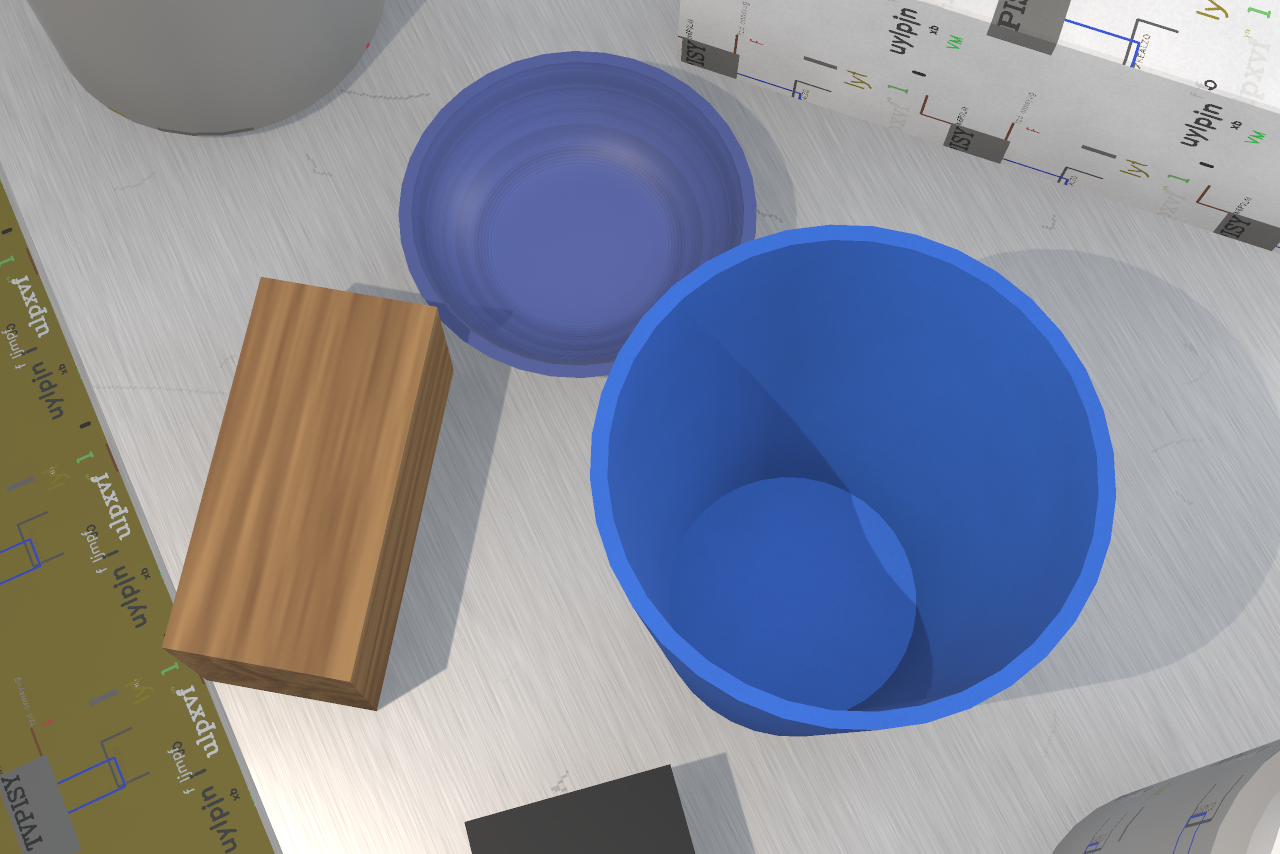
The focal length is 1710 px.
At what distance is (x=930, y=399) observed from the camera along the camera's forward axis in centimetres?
34.6

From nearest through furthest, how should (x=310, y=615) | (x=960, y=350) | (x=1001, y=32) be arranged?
(x=960, y=350), (x=310, y=615), (x=1001, y=32)

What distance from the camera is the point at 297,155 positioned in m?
0.431

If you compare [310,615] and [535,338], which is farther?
[535,338]

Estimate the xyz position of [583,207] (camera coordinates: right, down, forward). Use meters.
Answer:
(-0.014, -0.054, 0.423)

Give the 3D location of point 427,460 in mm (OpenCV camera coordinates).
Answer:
(-50, 8, 398)

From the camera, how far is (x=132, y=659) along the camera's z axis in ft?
4.012

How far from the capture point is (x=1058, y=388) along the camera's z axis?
0.997 ft

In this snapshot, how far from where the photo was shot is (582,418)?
41.0cm

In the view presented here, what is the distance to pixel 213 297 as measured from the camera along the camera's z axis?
41.9 cm

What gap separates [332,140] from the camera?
432 millimetres

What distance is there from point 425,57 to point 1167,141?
18.5 centimetres

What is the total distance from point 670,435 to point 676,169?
0.332 feet

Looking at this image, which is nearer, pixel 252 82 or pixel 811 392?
pixel 811 392

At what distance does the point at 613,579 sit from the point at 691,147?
10.7 cm

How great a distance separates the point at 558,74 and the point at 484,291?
5.6 centimetres

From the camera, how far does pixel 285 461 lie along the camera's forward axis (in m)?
0.364
